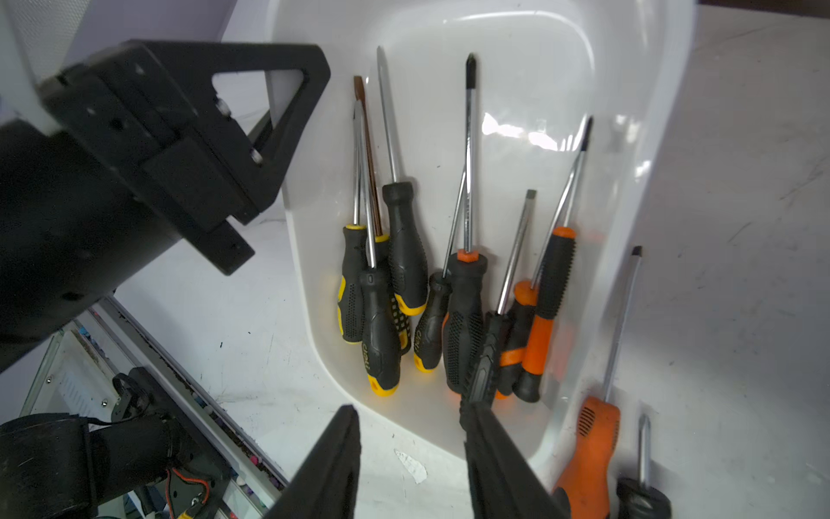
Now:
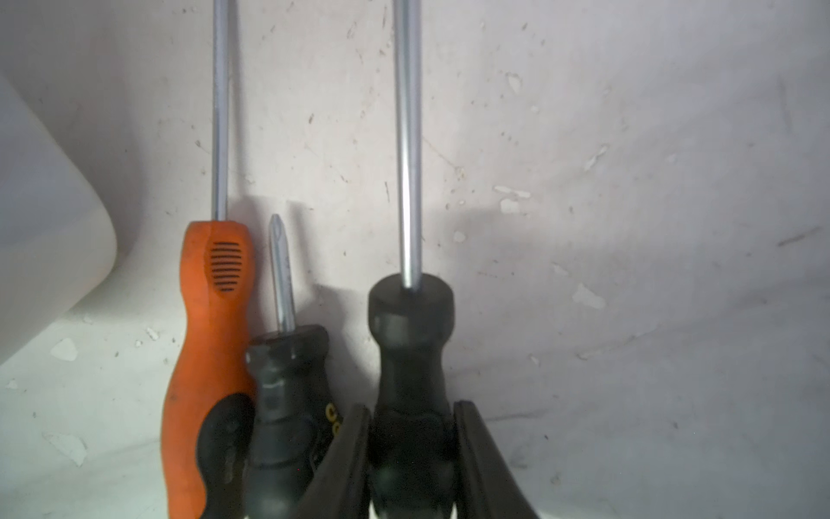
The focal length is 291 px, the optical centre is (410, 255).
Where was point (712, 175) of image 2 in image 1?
out of view
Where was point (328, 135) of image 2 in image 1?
[682, 378]
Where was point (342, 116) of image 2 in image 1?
[695, 373]
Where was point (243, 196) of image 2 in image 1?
[607, 384]
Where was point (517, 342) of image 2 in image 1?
out of view
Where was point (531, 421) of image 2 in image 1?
out of view
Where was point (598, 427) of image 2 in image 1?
out of view
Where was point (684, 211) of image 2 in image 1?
out of view
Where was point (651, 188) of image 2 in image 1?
out of view
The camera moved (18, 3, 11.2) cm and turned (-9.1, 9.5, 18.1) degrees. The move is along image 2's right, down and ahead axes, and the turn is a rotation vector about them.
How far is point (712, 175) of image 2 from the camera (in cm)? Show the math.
Same point in image 1: out of view, so can't triangulate
Depth ≈ 8.2 cm
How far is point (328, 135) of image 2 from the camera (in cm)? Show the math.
Same point in image 1: (682, 378)
Lens distortion: small, but non-square pixels can throw off triangulation
Depth ≈ 10.6 cm
